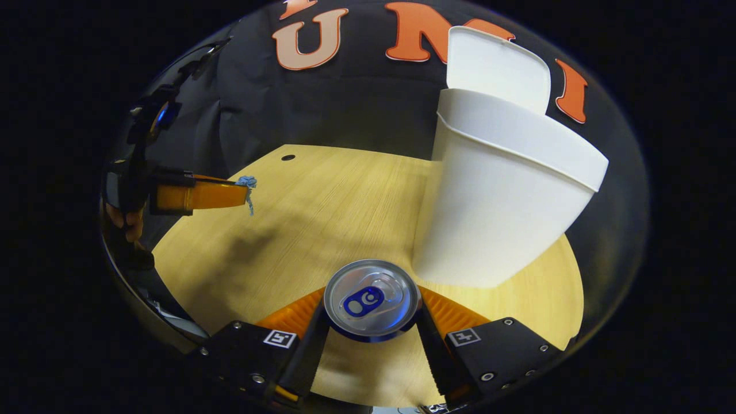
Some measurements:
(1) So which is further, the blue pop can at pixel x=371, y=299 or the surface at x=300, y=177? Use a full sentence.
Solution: Given the blue pop can at pixel x=371, y=299 and the surface at x=300, y=177, the farther one from the lens is the surface at x=300, y=177.
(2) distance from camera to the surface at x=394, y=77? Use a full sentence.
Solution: Relative to the camera, the surface at x=394, y=77 sits at a depth of 15.5 inches.
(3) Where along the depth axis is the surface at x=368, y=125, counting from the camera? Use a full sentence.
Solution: From the lens, the surface at x=368, y=125 is about 22.1 inches away.
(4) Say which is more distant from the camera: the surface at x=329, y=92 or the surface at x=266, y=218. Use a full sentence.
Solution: Between the surface at x=329, y=92 and the surface at x=266, y=218, the object deeper in the scene is the surface at x=329, y=92.
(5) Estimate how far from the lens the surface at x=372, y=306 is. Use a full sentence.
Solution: Along the camera's viewing axis, the surface at x=372, y=306 is 4.2 inches out.
